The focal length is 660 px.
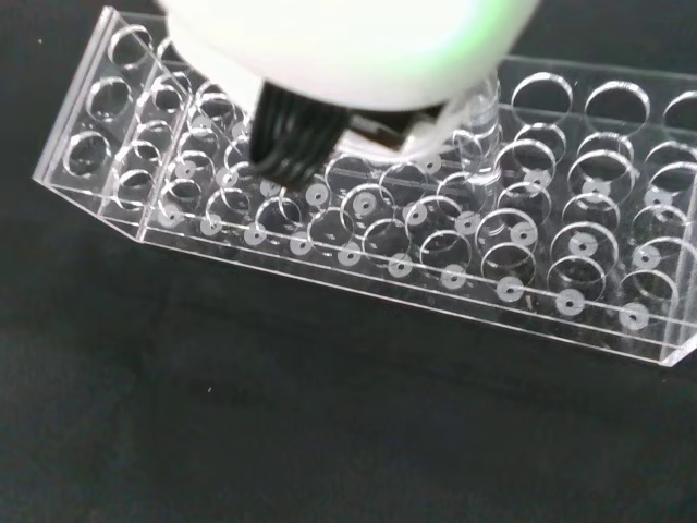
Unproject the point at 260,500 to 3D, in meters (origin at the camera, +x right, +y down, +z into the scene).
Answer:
(-0.037, 0.097, 0.271)

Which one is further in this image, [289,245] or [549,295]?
[289,245]

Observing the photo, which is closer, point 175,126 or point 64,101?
point 175,126

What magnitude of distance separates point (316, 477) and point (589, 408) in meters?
0.110

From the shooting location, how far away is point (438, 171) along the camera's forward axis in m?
0.287

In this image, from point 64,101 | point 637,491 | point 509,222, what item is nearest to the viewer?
point 637,491

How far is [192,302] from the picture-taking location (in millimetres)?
305

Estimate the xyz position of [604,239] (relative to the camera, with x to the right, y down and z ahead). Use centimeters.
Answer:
(9.9, -0.9, 26.1)

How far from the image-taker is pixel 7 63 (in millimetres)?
374

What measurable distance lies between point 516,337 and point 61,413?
204mm

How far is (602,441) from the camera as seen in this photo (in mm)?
249

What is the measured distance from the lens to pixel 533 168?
10.76 inches

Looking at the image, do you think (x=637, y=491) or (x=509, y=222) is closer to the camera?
(x=637, y=491)

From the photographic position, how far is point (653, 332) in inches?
9.97

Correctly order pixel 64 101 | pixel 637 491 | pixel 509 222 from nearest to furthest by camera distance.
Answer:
pixel 637 491, pixel 509 222, pixel 64 101

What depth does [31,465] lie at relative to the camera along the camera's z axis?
29.9cm

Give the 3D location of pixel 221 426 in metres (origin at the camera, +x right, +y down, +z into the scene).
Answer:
(-0.055, 0.070, 0.284)

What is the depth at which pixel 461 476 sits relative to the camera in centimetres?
25.6

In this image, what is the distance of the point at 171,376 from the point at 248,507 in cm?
6.7

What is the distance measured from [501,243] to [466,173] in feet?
0.111

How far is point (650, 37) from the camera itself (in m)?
0.291

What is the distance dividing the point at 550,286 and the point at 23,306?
245 mm

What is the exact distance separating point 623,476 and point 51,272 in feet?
0.881
